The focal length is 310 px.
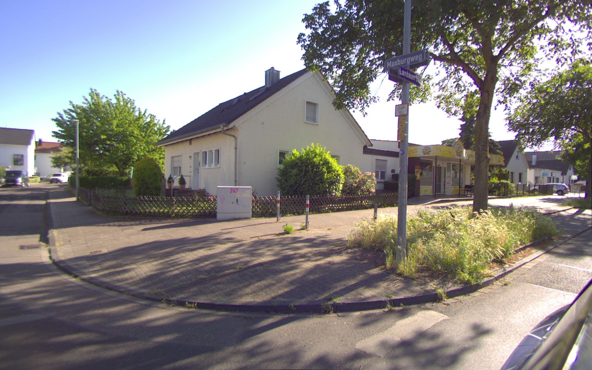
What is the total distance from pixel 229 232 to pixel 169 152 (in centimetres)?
1481

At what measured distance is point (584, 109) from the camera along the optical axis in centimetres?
1912

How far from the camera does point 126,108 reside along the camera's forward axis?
23.0 m

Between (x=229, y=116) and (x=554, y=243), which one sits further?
(x=229, y=116)

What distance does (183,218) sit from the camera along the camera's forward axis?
397 inches

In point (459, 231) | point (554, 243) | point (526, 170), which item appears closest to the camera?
point (459, 231)

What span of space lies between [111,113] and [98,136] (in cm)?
184

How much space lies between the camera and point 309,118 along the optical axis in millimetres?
15933

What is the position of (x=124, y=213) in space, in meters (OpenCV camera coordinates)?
(-5.73, 1.04, 10.47)

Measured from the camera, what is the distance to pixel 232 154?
13.6 m

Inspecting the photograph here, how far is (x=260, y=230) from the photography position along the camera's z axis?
8.20 m

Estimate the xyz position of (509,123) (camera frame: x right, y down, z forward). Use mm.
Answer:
(17305, -4419, 24369)

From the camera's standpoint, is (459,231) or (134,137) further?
(134,137)

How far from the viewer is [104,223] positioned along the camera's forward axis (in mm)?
9459

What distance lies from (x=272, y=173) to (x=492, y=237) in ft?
31.7

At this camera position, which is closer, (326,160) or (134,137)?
(326,160)

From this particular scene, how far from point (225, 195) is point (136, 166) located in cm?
508

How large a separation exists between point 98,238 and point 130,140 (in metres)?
17.7

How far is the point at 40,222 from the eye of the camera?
10427mm

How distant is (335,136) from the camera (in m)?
17.0

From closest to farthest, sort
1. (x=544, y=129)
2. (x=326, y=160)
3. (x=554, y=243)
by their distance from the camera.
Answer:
(x=554, y=243)
(x=326, y=160)
(x=544, y=129)

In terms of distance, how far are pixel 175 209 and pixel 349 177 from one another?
8809 millimetres

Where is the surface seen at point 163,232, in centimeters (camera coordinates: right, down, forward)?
(-339, 128, 811)
